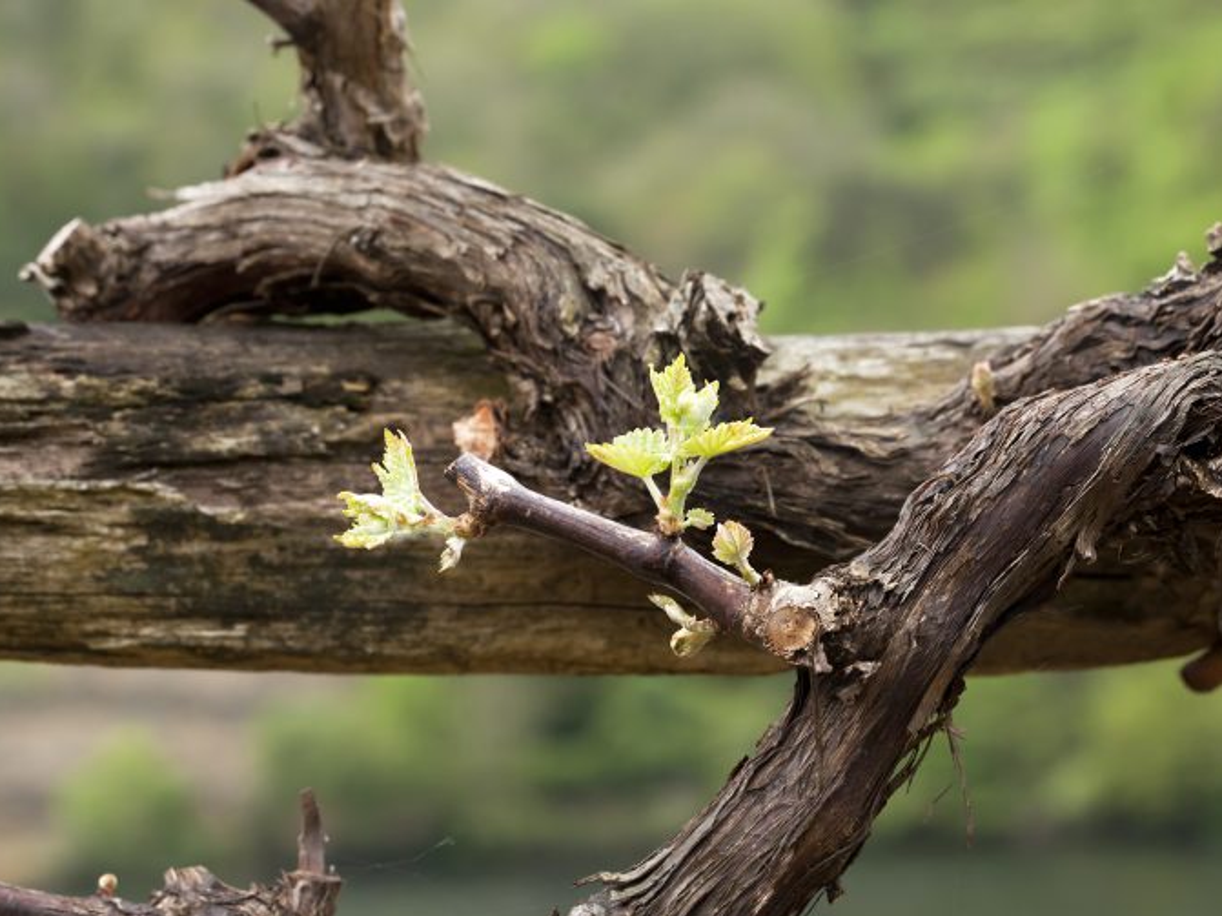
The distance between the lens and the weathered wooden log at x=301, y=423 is 32.2 inches.
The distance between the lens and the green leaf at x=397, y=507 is 23.3 inches.
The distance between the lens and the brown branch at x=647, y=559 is 23.8 inches.
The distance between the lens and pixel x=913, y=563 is 25.5 inches.
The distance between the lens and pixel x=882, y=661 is 25.1 inches.
